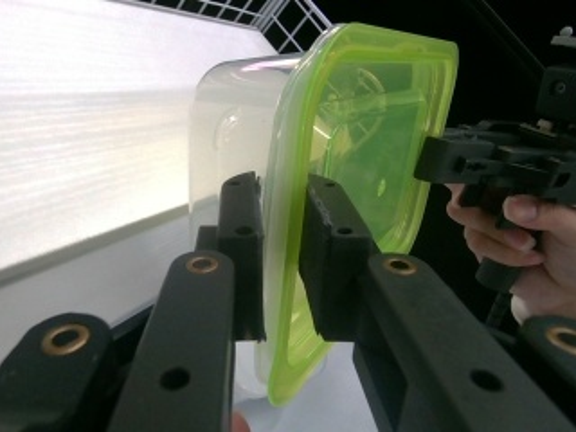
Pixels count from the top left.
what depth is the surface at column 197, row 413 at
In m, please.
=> around 0.045 m
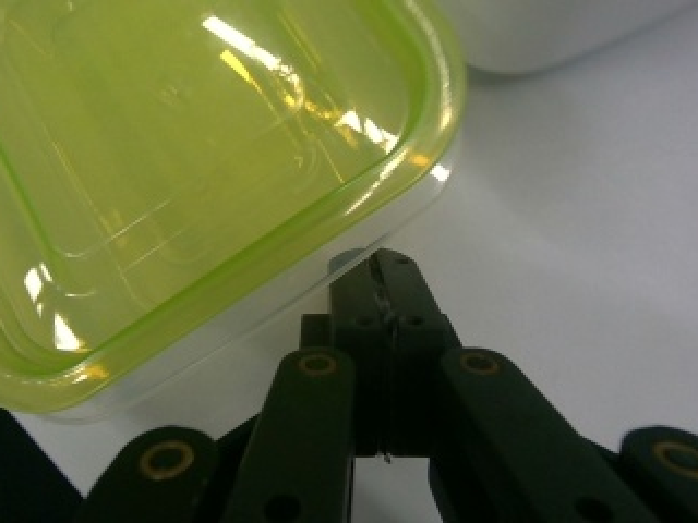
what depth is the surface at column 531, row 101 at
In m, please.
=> around 0.138 m
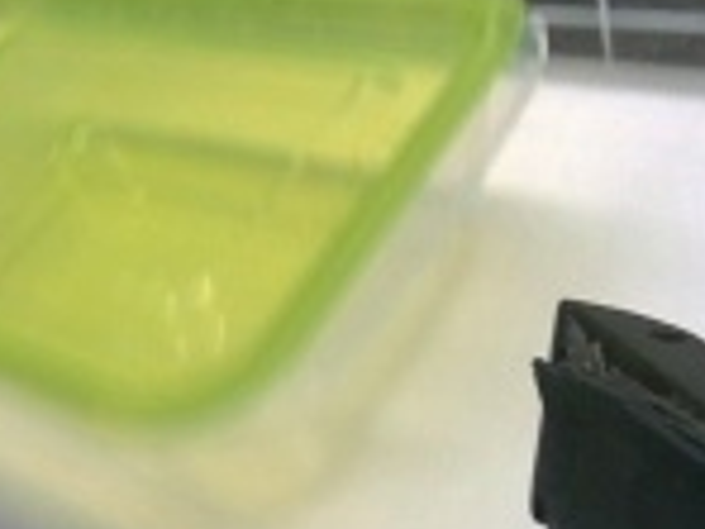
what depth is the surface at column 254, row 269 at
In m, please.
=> around 0.182 m
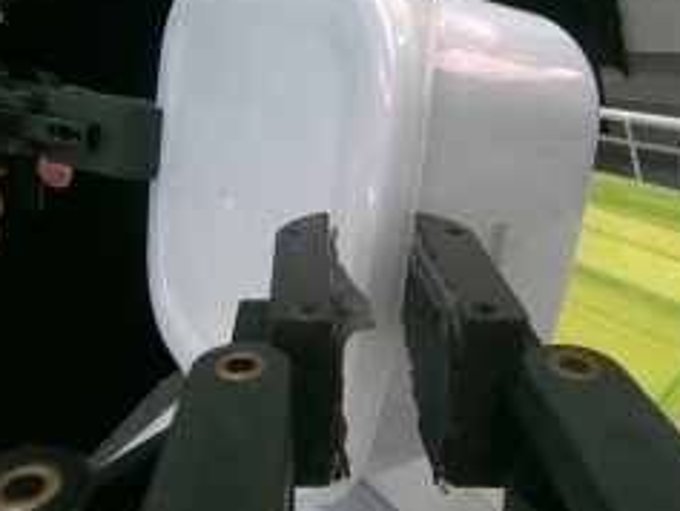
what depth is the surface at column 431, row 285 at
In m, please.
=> around 0.088 m
